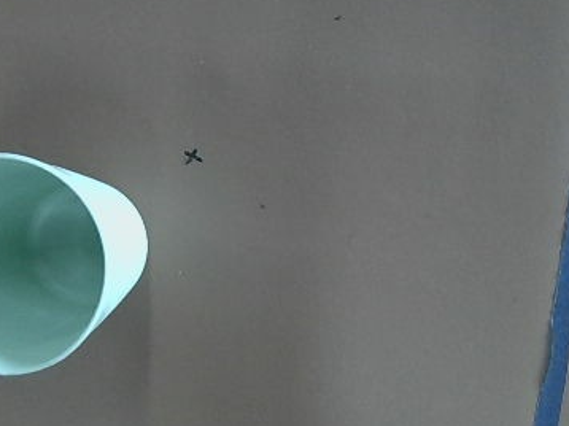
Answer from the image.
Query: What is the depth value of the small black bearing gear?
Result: no small black bearing gear in view
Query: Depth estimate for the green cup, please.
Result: about 0.320 m
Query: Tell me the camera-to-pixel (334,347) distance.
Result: about 0.321 m
